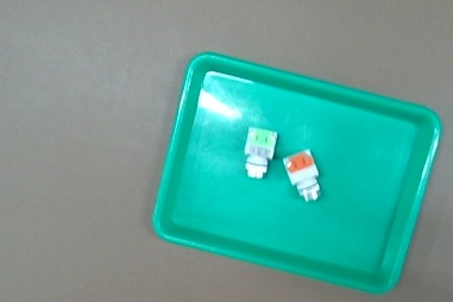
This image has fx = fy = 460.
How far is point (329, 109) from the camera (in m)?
0.61
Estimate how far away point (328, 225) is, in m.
0.63
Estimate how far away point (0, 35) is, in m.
0.61
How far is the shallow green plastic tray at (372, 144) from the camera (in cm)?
60.2
